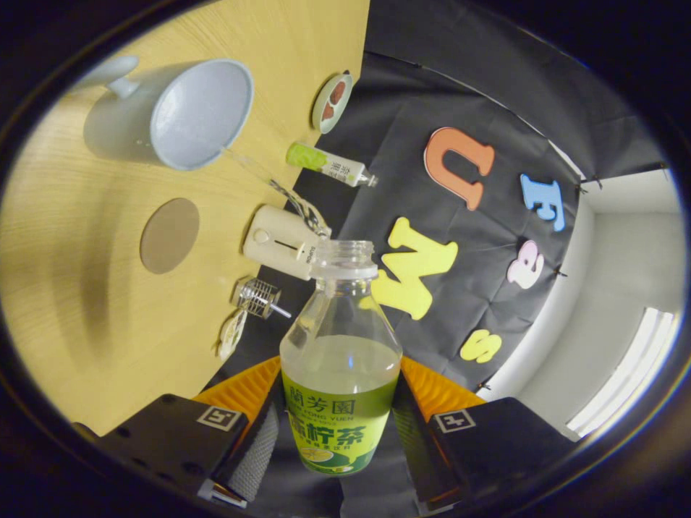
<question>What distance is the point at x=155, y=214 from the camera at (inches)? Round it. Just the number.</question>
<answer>8</answer>
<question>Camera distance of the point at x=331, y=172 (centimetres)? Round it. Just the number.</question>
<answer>49</answer>
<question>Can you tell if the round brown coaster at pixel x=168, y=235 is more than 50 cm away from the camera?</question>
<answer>no</answer>
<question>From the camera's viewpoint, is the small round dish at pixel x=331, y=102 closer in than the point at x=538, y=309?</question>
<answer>yes</answer>
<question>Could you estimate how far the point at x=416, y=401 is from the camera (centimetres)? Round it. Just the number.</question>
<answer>8</answer>
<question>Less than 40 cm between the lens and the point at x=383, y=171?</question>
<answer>no</answer>
